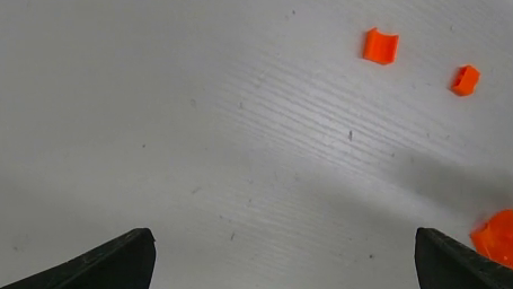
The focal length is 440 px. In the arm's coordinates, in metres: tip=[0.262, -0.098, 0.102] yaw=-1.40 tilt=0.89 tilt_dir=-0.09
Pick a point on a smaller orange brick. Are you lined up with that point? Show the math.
Smaller orange brick: at (467, 77)
Going straight down, the gripper lands at: (234, 214)
Error right in the image ≈ 0.142 m
Error up in the image ≈ 0.080 m
Image right, in the arm's axes = (cos(yaw), sin(yaw)) = (cos(-1.40), sin(-1.40)) = (0.170, -0.985)
Image up, in the arm's axes = (-sin(yaw), cos(yaw)) = (0.985, 0.170)
Move = error right × image right + error up × image up = 0.142 × (0.170, -0.985) + 0.080 × (0.985, 0.170) = (0.103, -0.126) m
Target = tip + move = (0.262, -0.098) + (0.103, -0.126) = (0.365, -0.224) m
Length of the move = √(0.103² + (-0.126)²) = 0.163 m
Lined up (within 0.02 m)? 0.163 ≥ 0.02, so no
